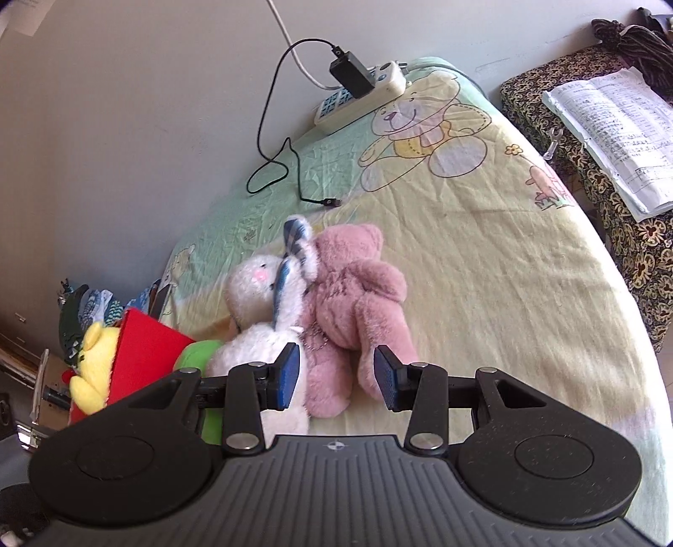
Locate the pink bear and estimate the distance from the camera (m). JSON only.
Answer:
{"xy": [358, 294], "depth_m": 0.223}

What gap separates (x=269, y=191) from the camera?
1.730 feet

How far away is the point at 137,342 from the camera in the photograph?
289mm

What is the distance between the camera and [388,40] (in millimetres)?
433

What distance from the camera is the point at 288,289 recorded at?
8.03 inches

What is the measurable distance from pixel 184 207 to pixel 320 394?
664 mm

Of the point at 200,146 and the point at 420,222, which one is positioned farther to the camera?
the point at 200,146

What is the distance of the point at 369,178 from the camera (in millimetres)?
360

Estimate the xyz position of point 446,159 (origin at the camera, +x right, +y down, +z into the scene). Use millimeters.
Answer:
(111, -115, 292)

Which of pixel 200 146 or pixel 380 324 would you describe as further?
pixel 200 146

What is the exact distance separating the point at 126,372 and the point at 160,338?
67 millimetres

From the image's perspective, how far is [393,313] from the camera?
0.675 ft

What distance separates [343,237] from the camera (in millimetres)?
247

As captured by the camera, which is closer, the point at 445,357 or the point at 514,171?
the point at 445,357

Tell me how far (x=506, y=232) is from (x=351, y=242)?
4.79 inches

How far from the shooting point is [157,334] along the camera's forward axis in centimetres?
31.9

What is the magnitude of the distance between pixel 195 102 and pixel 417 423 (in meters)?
0.64

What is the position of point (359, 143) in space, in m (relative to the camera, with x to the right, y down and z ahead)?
(0.032, -0.181, 0.415)
